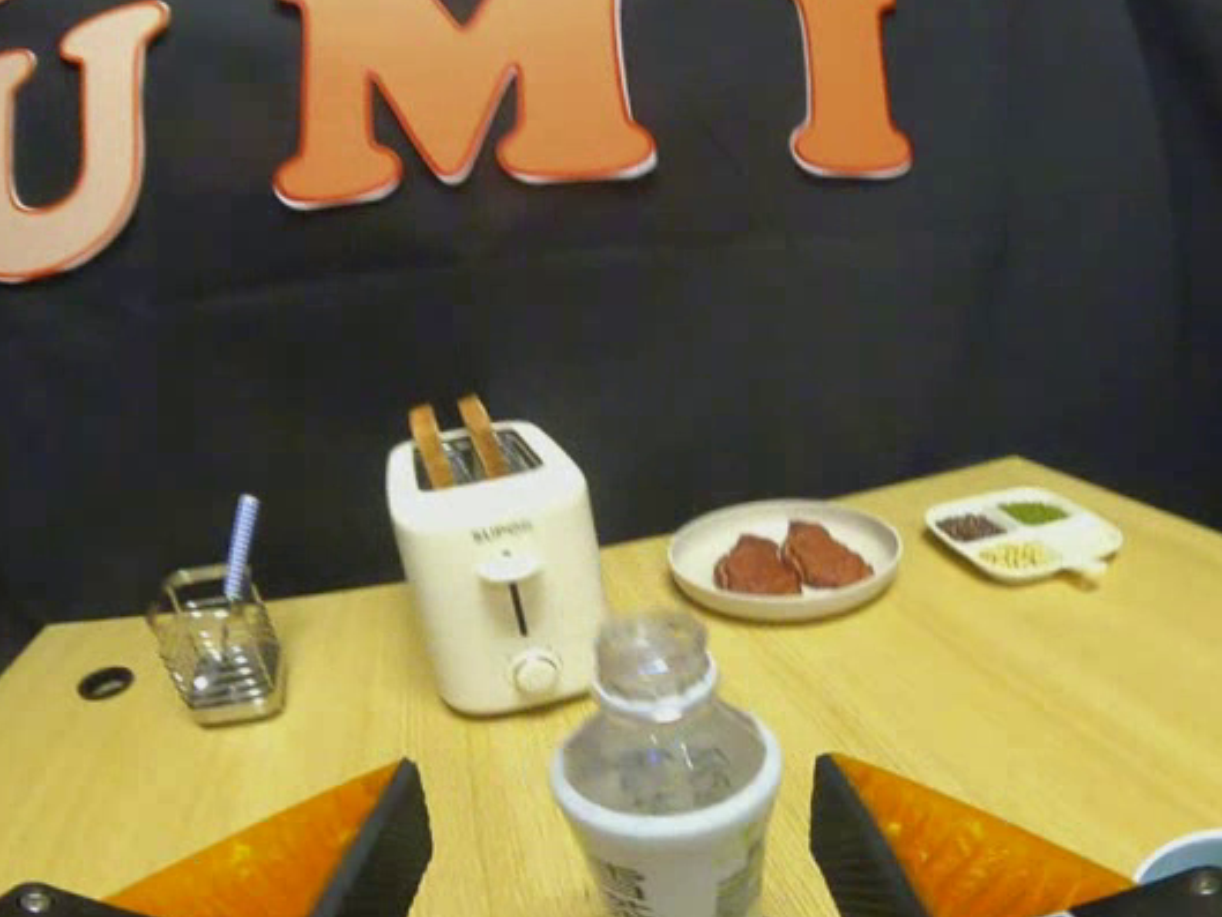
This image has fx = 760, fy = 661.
A gripper closing on the white toaster needs an opening of about 12 cm.
A straight line from the straw at (x=246, y=518) to the bottle at (x=666, y=772) would be 48 cm long.
Of the white toaster and the bottle, nearest the camera position is the bottle.
